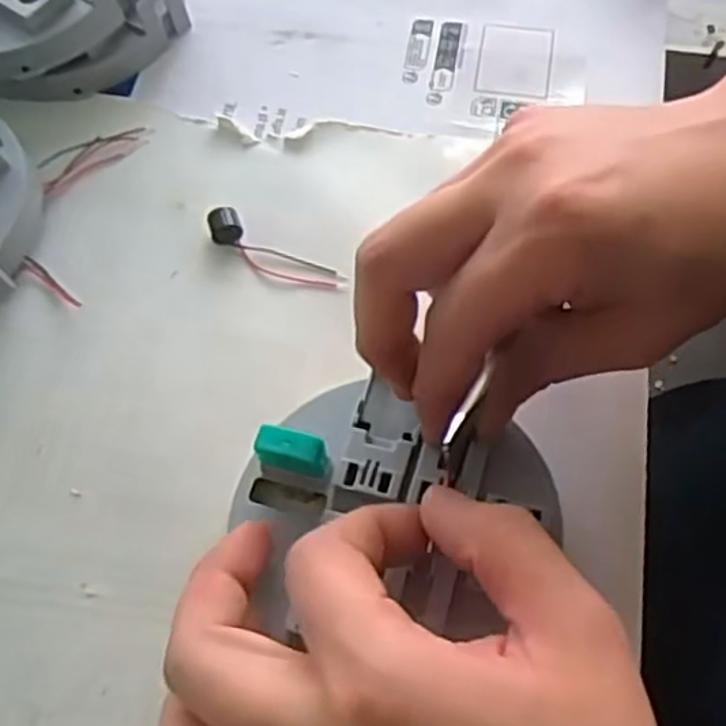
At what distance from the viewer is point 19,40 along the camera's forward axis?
13.55 inches

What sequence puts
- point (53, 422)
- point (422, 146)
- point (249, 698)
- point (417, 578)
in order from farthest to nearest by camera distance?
point (422, 146), point (53, 422), point (417, 578), point (249, 698)

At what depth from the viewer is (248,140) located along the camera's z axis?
357 millimetres

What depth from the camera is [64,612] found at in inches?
11.18

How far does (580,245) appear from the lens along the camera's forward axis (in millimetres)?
211

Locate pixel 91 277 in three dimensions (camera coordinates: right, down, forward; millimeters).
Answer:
(-99, -32, 332)

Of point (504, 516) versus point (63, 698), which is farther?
point (63, 698)

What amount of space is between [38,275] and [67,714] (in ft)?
0.510

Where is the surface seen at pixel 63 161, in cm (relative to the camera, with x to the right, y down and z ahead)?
(-11.8, -8.1, 35.8)

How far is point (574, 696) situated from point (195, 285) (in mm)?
205

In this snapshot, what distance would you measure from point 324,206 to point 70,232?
9.7 centimetres

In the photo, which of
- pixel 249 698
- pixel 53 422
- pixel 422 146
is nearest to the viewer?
pixel 249 698

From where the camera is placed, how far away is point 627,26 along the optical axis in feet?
1.200

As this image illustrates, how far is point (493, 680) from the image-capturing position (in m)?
0.193

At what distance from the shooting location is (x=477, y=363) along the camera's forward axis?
236 millimetres

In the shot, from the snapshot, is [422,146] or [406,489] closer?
[406,489]

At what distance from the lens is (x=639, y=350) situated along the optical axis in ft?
0.800

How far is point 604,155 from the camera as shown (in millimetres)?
222

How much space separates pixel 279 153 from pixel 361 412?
0.126m

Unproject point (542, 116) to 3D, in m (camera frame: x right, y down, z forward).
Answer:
(0.054, -0.074, 0.252)

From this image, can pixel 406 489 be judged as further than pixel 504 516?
Yes

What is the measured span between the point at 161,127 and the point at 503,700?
0.269m

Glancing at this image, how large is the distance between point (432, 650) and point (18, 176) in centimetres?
24.4
